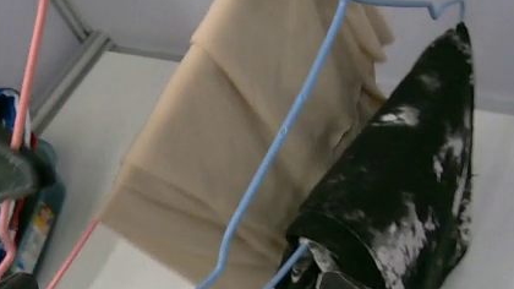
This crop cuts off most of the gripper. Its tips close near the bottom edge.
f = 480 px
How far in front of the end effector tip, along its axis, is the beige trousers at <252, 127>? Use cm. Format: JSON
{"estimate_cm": 19.7}
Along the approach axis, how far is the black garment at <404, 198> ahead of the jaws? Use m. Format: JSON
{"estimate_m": 0.121}
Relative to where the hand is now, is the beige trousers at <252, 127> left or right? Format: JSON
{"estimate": "right"}
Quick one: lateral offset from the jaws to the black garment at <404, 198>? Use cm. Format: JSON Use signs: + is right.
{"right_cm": 14.0}
